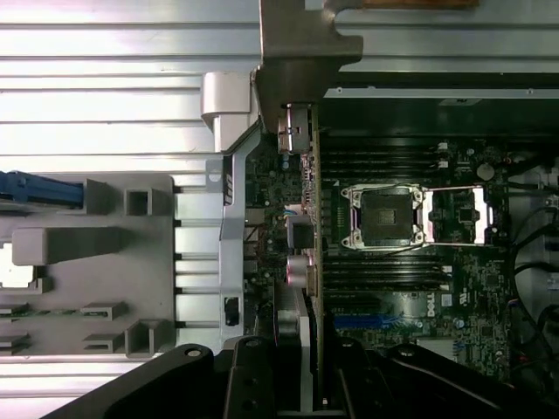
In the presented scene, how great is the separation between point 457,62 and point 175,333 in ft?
1.538

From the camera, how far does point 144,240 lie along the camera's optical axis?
0.402 meters

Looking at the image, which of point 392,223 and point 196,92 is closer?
point 392,223

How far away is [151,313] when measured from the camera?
0.399 meters

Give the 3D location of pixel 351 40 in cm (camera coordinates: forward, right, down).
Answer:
(9.1, 1.9, -4.6)

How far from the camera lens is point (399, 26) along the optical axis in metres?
0.416

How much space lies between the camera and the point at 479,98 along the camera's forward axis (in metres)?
0.245

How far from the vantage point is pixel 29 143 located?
1.347 ft

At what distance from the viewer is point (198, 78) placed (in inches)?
16.28

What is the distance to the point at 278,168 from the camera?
390 millimetres

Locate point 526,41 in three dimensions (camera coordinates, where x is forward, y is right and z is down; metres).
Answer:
(0.413, 0.301, -0.209)

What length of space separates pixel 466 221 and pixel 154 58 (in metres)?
0.416

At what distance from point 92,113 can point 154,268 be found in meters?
0.201

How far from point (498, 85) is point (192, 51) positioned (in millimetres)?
330

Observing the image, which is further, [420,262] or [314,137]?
[420,262]

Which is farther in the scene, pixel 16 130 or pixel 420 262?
pixel 16 130

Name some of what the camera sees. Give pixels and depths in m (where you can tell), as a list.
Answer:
- gpu (306, 227)
- motherboard (410, 289): 0.384 m
- CPU socket (384, 214): 0.387 m

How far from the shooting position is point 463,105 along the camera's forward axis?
10.42 inches
